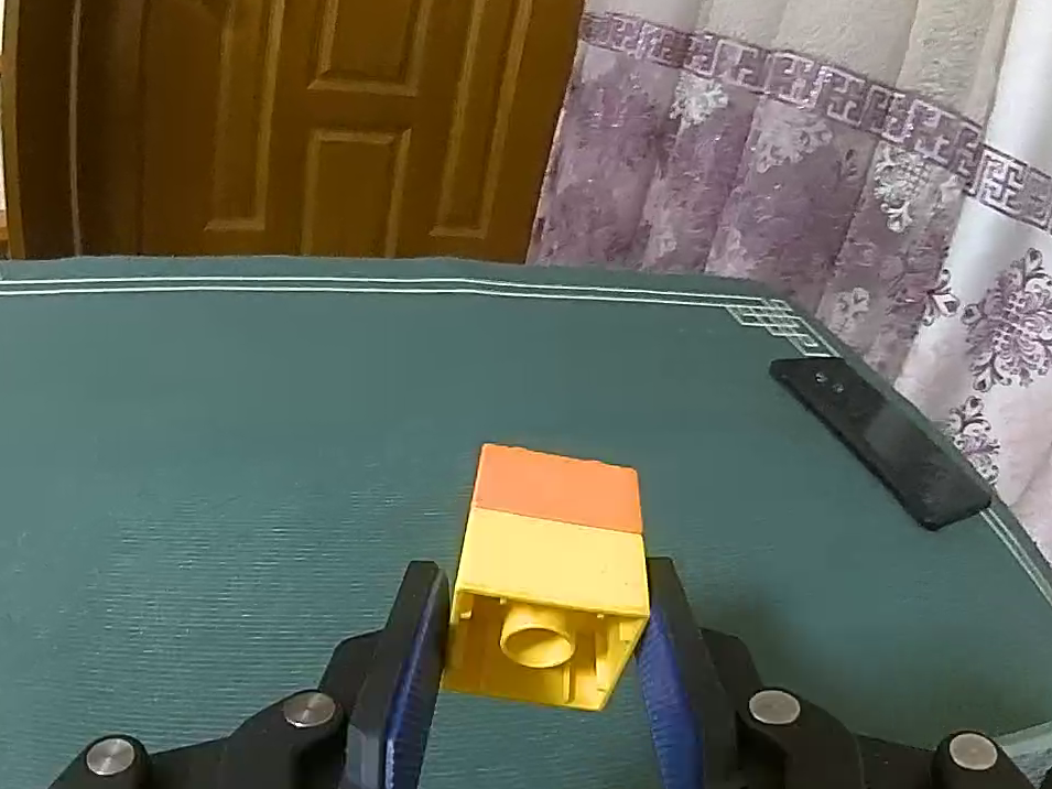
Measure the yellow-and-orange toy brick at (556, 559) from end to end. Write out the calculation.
True size ≈ 4.8 cm
Endpoints: (536, 703), (572, 457)
Size in pixels = √((572 - 536)² + (703 - 457)²) = 249 px
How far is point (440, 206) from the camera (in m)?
1.20
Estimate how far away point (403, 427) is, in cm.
31.7
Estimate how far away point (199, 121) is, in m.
0.96
